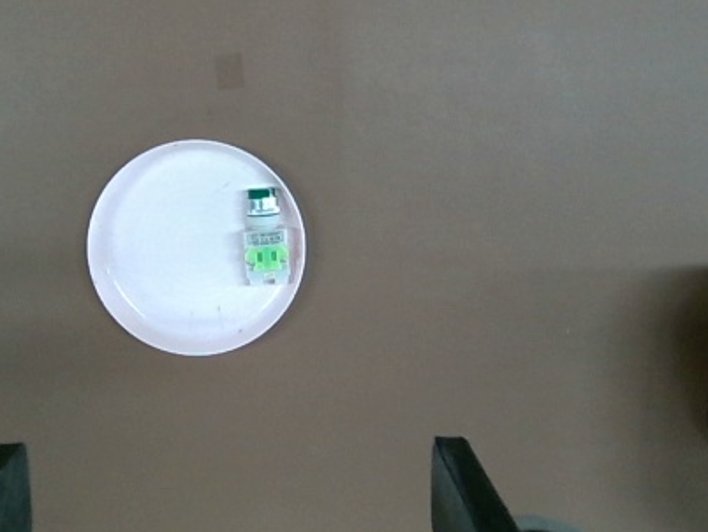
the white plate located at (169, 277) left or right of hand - Left.
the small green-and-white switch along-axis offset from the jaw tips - 40.8cm.
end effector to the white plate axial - 42.7cm.
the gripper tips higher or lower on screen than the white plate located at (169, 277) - Lower.
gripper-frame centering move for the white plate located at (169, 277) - Left by 8.5cm; down by 4.6cm.
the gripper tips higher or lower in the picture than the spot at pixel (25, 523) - Higher.
